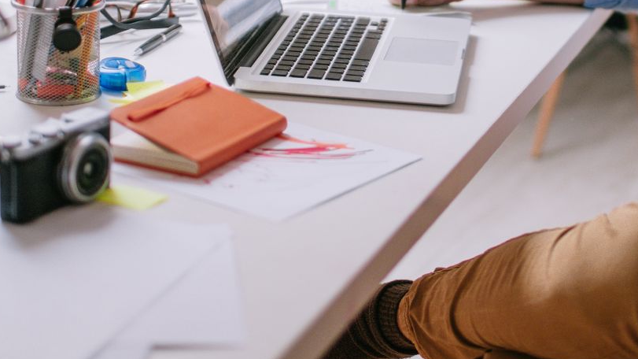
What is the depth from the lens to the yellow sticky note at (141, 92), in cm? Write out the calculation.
Edge pixels: (111, 101), (162, 80)
Physical span across the view ≈ 6.0 cm
Span in the image = √((162 − 111)² + (101 − 80)²) = 55 px
Focal length ≈ 1210 px
Distance = focal length × physical span / span in the image = 1210 × 6.0 / 55 = 132.0 cm
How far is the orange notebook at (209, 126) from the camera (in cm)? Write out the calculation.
Edge pixels: (116, 159), (261, 104)
Physical span across the view ≈ 14.8 cm
Span in the image = √((261 − 116)² + (159 − 104)²) = 155 px
Distance = focal length × physical span / span in the image = 1210 × 14.8 / 155 = 115.5 cm
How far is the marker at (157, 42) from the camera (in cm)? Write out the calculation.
Edge pixels: (134, 55), (181, 25)
Physical span across the view ≈ 6.8 cm
Span in the image = √((181 − 134)² + (55 − 25)²) = 56 px
Distance = focal length × physical span / span in the image = 1210 × 6.8 / 56 = 146.9 cm
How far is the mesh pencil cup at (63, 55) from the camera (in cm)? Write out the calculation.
Edge pixels: (57, 8), (57, 106)
Physical span across the view ≈ 10.0 cm
Span in the image = 106 − 8 = 98 px
Distance = focal length × physical span / span in the image = 1210 × 10.0 / 98 = 123.5 cm
